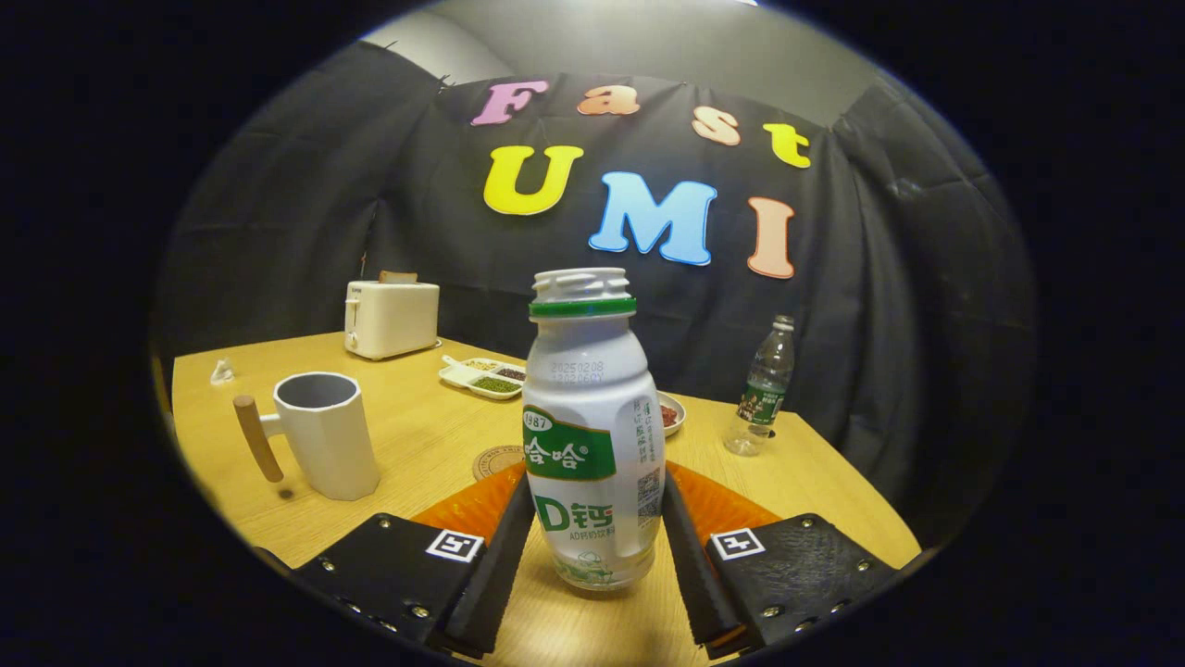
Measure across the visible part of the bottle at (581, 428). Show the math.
True size ~ 4.7 cm
Opposite edges: (523, 430), (661, 427)
Apparent size = sqrt((661 - 523)**2 + (430 - 427)**2) = 138 px
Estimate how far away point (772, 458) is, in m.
0.385
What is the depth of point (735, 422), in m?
0.407
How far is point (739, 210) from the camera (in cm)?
77.8
